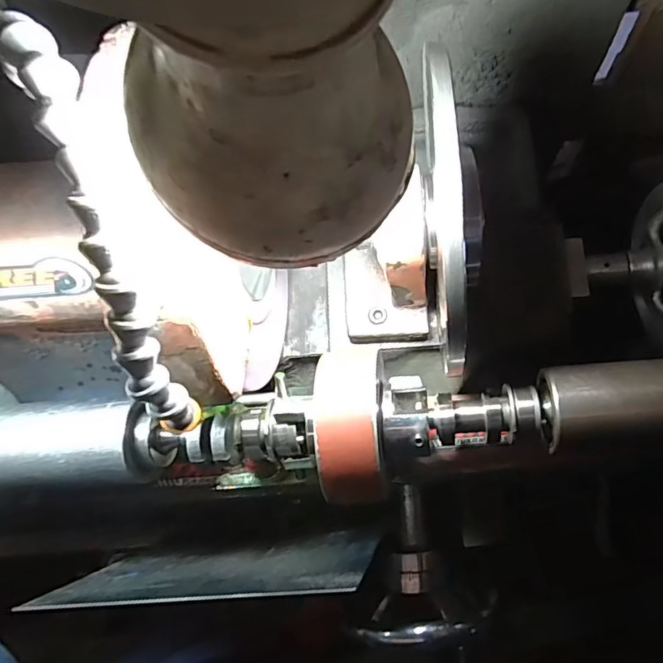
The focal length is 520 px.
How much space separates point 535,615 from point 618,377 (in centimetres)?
60.0

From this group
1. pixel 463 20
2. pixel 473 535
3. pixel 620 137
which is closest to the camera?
pixel 473 535

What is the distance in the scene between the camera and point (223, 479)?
33.2cm

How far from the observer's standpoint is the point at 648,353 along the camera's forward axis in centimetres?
42.6

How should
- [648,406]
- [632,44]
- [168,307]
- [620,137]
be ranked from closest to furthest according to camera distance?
[168,307] < [648,406] < [632,44] < [620,137]

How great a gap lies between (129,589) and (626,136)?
0.737m

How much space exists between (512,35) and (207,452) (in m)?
0.454

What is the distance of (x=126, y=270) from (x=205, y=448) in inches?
4.76

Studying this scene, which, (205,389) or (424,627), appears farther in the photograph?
(424,627)

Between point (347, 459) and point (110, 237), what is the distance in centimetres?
13.6

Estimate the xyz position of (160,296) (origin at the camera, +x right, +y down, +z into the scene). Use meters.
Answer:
(-0.060, -0.012, 0.206)

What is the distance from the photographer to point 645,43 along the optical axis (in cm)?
52.8

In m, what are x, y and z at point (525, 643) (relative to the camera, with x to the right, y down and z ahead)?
(0.275, 0.440, 0.675)

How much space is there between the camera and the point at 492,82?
1.756ft

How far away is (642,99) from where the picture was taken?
23.64 inches

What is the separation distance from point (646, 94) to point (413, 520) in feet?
1.926

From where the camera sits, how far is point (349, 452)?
248mm

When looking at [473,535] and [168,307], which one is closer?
[168,307]

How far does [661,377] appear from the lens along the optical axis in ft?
0.783

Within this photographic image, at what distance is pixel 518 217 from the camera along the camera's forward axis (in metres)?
0.427

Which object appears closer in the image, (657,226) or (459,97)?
(657,226)

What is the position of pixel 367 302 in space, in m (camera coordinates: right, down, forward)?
(0.030, -0.020, 0.378)

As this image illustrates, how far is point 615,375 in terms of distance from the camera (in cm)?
24.7
